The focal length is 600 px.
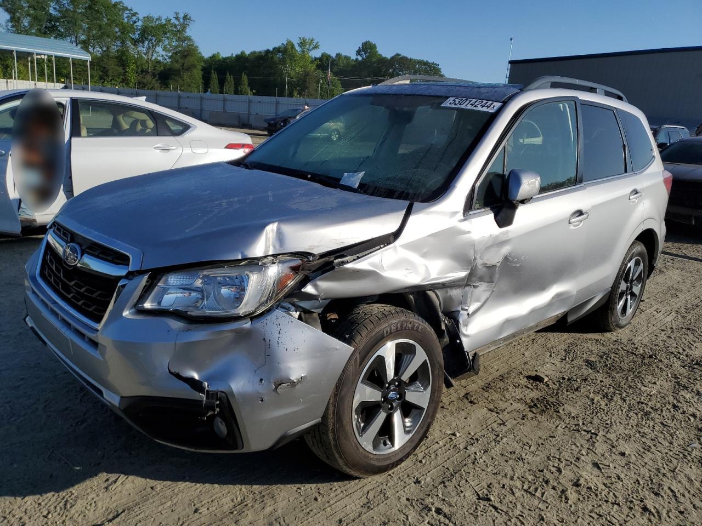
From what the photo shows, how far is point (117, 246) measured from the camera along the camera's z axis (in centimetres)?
242

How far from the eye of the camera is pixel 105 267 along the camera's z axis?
245cm

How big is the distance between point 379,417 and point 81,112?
5275 millimetres

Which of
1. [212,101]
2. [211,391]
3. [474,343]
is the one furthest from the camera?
[212,101]

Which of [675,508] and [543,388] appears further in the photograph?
[543,388]

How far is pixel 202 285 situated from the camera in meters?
2.30

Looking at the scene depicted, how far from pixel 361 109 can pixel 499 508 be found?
2511 mm

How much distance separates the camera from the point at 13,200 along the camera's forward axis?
579cm

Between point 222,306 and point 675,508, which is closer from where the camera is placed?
point 222,306

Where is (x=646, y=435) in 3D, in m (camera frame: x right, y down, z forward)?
(1.65, 0.96, 3.32)

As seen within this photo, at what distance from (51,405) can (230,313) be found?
160 centimetres

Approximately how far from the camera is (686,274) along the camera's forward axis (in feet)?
22.9

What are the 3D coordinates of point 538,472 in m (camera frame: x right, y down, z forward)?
(0.92, 1.03, 2.91)

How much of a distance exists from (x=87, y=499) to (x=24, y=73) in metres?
66.8

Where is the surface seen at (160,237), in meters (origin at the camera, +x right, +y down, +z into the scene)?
(-0.76, -0.10, 2.40)

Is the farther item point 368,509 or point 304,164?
point 304,164

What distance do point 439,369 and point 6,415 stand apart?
2.23m

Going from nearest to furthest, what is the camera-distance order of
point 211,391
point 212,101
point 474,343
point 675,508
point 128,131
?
1. point 211,391
2. point 675,508
3. point 474,343
4. point 128,131
5. point 212,101

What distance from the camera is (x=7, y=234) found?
601 centimetres

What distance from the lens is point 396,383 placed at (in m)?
2.78

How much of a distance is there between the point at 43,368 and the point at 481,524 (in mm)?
2694

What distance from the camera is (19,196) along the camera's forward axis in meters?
5.83

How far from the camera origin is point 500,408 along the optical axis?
3537 mm
